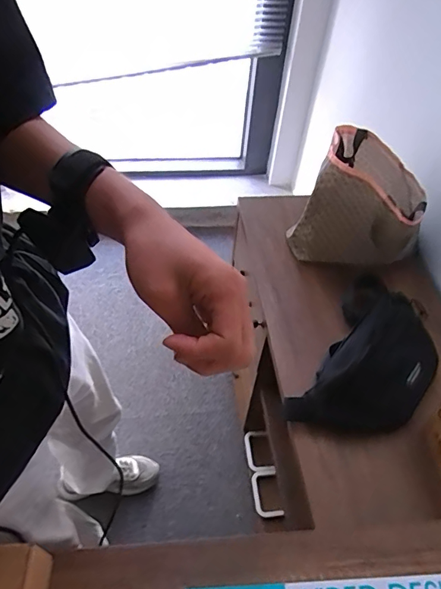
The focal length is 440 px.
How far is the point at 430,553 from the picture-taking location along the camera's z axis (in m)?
0.550

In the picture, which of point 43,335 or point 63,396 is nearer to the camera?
point 43,335

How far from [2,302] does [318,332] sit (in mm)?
670

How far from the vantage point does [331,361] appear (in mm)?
795

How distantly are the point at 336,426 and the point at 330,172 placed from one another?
0.477 m

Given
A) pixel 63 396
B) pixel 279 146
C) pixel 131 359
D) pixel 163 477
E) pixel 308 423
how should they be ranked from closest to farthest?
pixel 63 396
pixel 308 423
pixel 163 477
pixel 131 359
pixel 279 146

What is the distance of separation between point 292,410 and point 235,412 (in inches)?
26.78

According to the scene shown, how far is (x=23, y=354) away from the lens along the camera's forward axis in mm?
459

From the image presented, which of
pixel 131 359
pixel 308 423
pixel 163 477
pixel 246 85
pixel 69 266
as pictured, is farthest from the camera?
pixel 246 85

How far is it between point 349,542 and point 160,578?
0.241m

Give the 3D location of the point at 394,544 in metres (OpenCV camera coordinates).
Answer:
(0.222, 0.319, 0.562)

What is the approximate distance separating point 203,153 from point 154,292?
193.2cm

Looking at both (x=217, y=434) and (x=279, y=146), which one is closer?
(x=217, y=434)

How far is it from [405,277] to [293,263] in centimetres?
25.6

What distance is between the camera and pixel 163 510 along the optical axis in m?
1.264

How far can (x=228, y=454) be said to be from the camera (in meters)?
1.336

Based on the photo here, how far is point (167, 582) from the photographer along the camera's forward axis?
1.702 ft

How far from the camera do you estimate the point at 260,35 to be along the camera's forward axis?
5.387 feet

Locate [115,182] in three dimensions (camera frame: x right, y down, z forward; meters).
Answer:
(-0.079, -0.083, 0.329)

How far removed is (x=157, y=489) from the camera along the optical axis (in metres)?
1.299

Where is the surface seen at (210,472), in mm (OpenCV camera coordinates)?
(-29, 533, 1321)

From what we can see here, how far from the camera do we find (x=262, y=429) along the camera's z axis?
124.8cm
